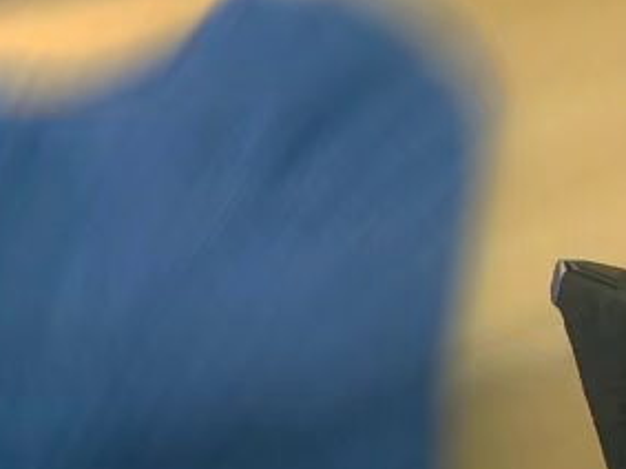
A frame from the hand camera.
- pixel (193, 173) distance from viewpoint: 13.1 cm
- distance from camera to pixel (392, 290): 12.4 cm
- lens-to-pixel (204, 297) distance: 12.3 cm
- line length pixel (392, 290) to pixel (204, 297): 2.6 cm
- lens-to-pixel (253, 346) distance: 12.0 cm
